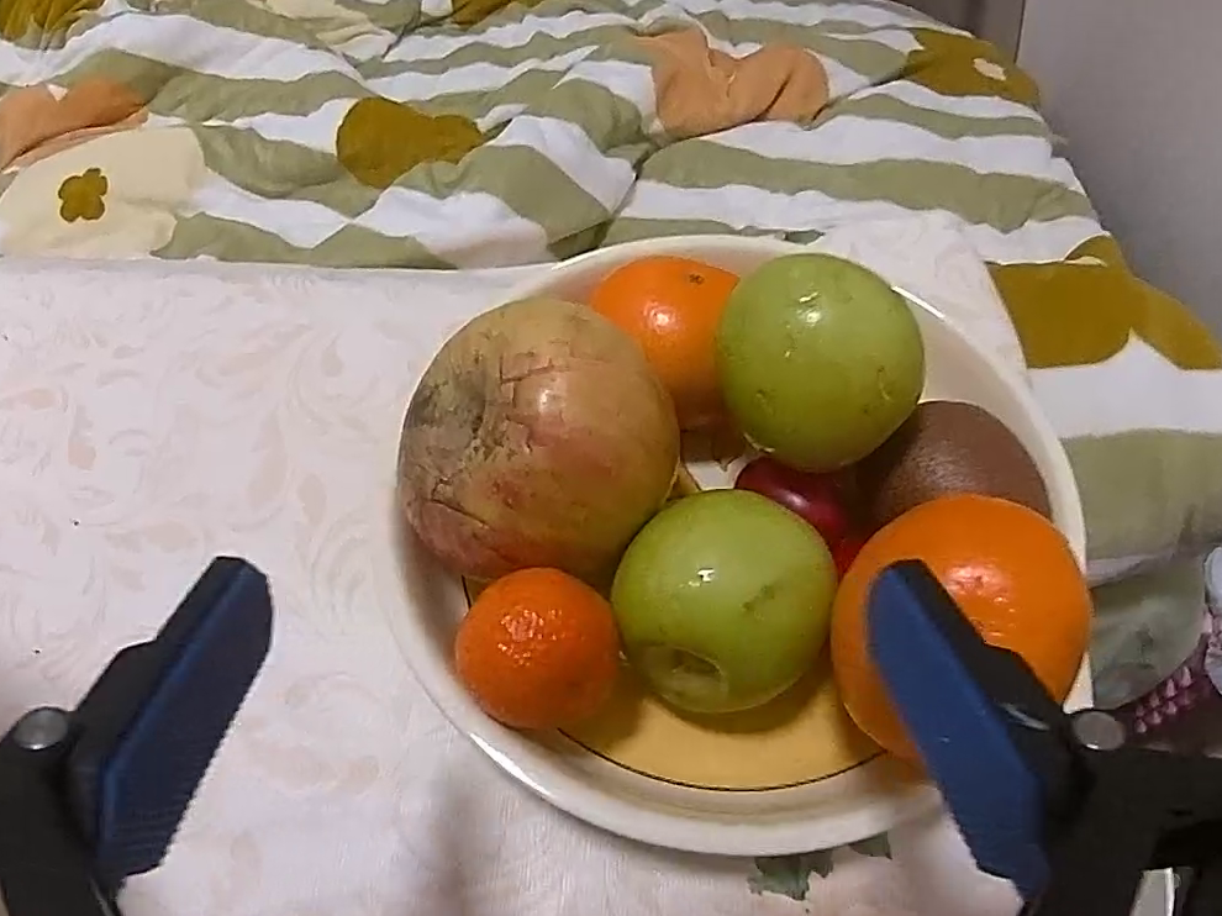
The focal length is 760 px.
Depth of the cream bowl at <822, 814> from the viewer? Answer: 0.136 m
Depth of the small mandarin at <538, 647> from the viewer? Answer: 0.148 m
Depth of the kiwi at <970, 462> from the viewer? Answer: 0.175 m
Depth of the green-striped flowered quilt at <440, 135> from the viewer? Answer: 0.687 m
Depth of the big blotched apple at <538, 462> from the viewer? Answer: 0.160 m
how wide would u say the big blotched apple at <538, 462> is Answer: 0.067 m
